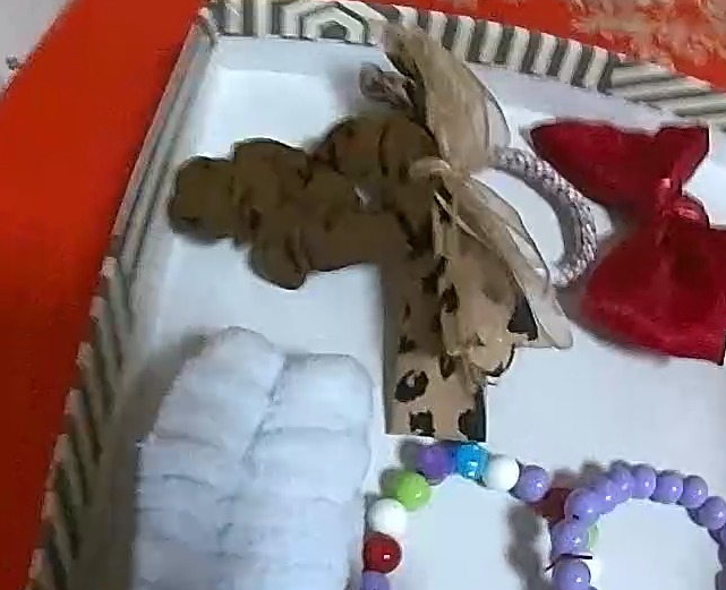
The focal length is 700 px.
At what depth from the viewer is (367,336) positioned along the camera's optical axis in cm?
19.5

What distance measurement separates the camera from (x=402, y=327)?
188 millimetres

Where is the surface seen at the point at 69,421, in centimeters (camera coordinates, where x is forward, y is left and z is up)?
(13.3, 6.0, -2.4)

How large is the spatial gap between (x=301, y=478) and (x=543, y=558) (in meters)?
0.074

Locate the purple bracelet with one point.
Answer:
[658,576]

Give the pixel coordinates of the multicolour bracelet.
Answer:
(386,543)

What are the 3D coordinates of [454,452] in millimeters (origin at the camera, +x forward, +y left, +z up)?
(171, -23, -39)

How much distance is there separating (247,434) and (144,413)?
0.049 metres

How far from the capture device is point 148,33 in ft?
0.922

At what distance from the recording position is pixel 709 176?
0.264 metres

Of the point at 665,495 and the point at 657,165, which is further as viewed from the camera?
the point at 657,165

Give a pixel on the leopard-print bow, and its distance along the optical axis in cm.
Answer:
[457,327], 16.5 cm

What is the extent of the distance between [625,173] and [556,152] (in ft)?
0.086

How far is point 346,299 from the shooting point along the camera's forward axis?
20.1 cm

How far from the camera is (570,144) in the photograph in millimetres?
241

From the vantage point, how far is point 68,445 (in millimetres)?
133

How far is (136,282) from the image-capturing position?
0.175 metres

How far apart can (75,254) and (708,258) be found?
0.655 feet

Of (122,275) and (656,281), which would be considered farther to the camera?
(656,281)

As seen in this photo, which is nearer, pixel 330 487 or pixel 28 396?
pixel 330 487
